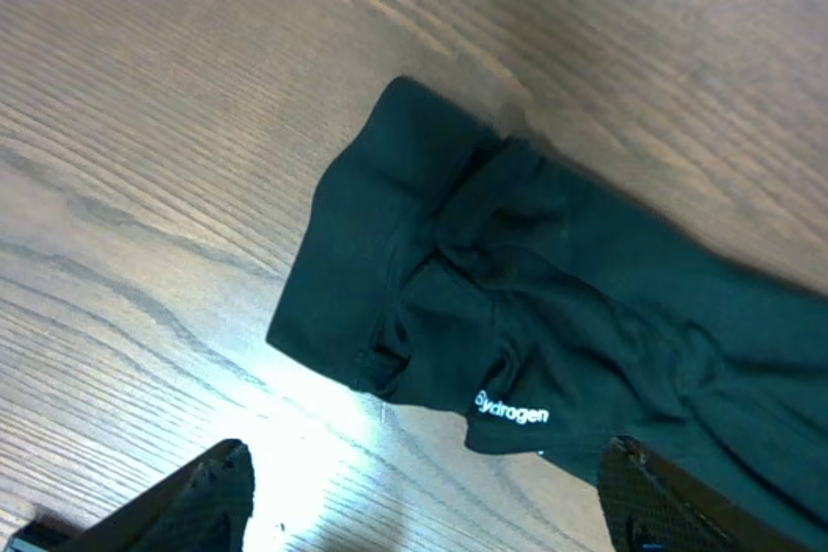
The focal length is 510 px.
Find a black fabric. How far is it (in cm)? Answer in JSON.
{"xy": [495, 291], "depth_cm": 33.9}
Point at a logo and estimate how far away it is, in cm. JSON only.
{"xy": [523, 415], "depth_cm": 33.9}
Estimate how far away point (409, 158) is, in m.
0.329
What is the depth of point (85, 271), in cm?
32.4
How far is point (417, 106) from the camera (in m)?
0.335
